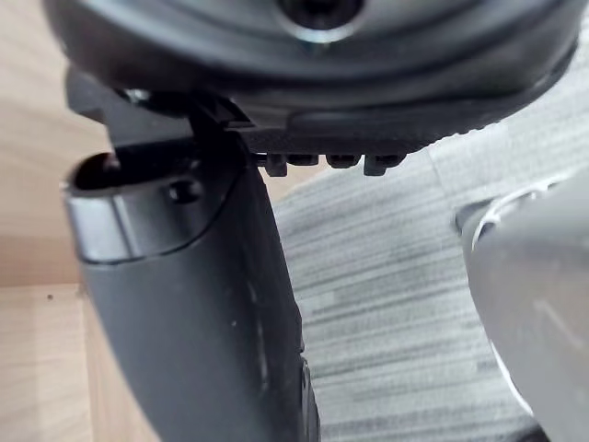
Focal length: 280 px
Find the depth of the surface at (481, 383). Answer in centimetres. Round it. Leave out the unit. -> 50
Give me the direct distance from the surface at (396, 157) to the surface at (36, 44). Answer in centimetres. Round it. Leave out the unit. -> 28
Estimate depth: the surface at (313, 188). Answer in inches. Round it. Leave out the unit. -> 25
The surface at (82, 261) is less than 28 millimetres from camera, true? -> no
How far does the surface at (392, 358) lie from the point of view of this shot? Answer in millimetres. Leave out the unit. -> 547
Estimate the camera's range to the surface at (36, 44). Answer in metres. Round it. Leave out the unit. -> 0.20
